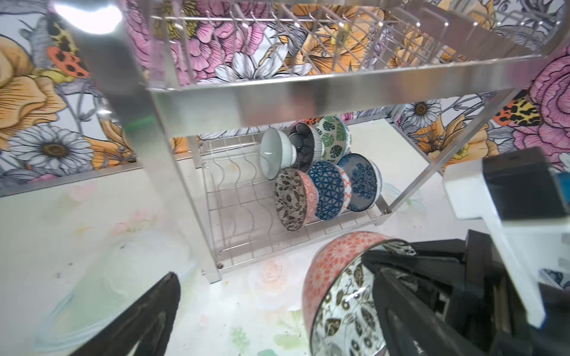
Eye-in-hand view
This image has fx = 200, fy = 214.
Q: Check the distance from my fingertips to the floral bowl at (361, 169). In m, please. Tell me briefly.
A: 0.422 m, roughly.
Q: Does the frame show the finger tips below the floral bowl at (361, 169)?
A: Yes.
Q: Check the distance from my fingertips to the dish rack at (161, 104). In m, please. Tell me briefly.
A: 0.105 m, roughly.
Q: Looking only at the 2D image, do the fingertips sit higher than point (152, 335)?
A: Yes.
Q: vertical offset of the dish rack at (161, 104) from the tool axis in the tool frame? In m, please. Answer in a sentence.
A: The gripper's vertical error to the dish rack at (161, 104), expressed in its own frame, is 0.070 m up.
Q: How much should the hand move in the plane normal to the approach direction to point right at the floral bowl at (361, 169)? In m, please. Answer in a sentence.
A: Move 0.199 m to the right and 0.117 m down.
